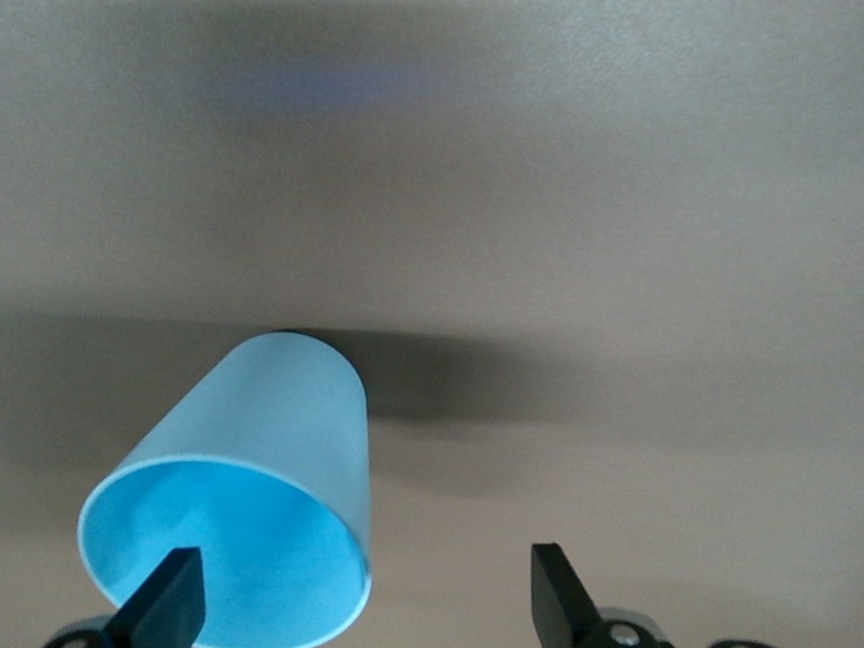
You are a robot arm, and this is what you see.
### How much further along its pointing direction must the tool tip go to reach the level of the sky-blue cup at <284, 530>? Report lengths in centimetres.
roughly 3 cm

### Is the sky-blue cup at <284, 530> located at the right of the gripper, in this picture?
no

